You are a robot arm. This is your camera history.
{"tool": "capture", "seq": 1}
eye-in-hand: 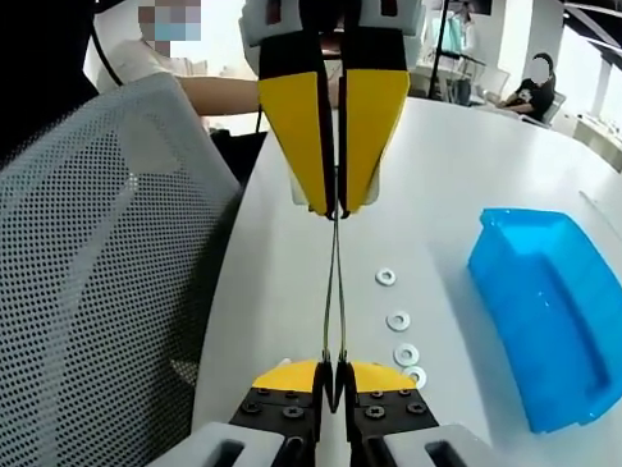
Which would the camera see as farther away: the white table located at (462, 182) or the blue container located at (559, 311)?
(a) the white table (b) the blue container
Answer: a
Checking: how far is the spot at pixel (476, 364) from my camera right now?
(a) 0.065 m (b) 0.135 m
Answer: b
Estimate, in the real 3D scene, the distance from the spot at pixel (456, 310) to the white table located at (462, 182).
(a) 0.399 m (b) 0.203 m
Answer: b
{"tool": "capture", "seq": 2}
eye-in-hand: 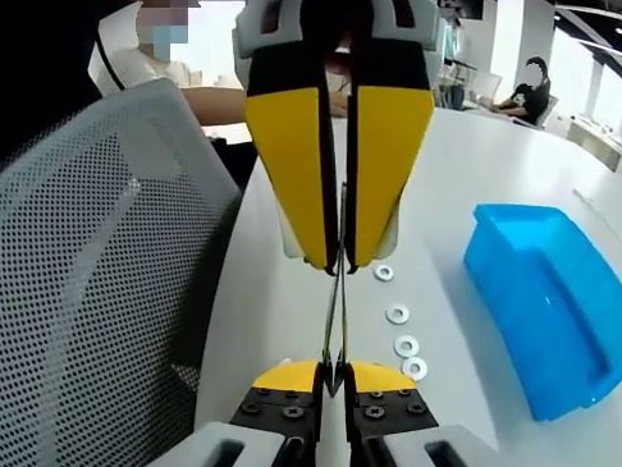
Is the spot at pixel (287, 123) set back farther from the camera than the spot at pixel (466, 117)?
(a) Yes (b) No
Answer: b
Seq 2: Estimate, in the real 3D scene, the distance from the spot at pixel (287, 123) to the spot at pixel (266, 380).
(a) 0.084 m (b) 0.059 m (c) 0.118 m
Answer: a
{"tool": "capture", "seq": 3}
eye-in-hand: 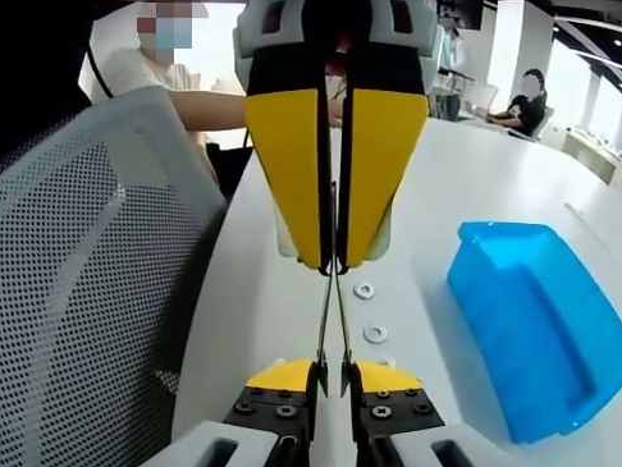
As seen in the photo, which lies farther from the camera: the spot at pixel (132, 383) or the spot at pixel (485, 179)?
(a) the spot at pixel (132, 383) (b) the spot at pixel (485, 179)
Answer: b
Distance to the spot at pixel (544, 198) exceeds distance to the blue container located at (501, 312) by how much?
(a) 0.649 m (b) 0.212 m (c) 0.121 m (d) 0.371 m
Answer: b
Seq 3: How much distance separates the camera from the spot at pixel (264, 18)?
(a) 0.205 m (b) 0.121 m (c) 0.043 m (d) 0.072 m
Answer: d
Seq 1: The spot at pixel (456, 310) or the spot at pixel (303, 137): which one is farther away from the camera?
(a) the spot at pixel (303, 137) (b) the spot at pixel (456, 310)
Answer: b
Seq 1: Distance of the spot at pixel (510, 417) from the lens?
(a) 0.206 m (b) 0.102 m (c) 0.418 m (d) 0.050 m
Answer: b
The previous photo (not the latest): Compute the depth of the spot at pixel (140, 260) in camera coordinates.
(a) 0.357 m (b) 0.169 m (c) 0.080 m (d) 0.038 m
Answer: b
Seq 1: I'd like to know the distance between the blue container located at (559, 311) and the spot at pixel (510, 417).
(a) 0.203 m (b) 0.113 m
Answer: b
